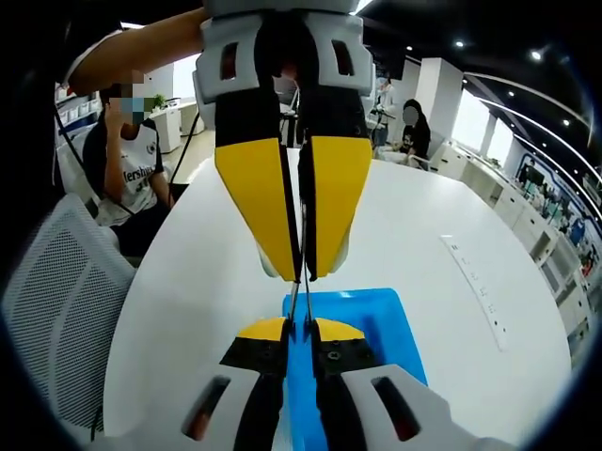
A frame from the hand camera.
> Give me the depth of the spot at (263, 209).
Its depth is about 60 millimetres.
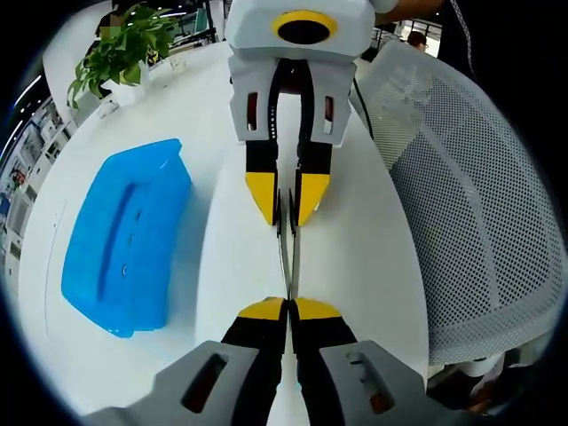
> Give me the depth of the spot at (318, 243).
Its depth is about 151 millimetres.
